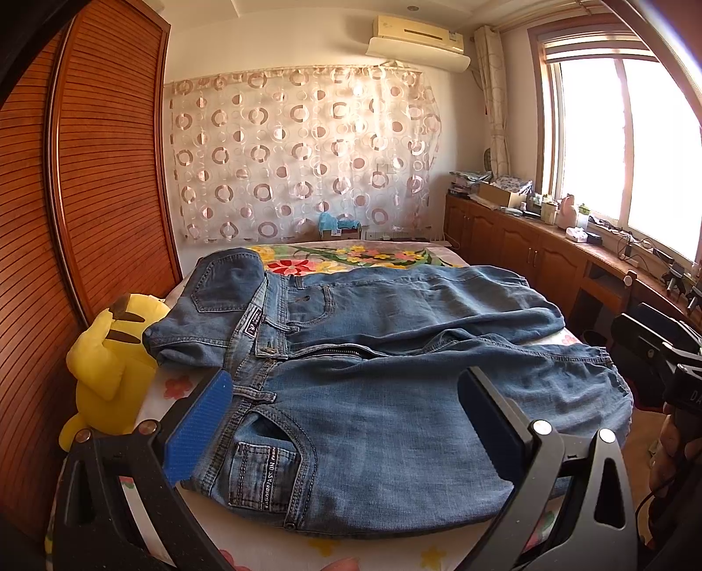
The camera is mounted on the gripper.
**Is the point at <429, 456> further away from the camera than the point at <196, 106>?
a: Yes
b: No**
b

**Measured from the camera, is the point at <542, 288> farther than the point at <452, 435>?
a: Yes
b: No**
a

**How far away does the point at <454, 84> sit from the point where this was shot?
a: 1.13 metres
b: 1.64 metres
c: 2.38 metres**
b

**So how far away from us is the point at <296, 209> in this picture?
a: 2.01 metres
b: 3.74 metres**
a

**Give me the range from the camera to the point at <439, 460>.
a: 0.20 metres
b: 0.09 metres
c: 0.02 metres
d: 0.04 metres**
a

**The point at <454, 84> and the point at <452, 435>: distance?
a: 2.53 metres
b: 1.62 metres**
a

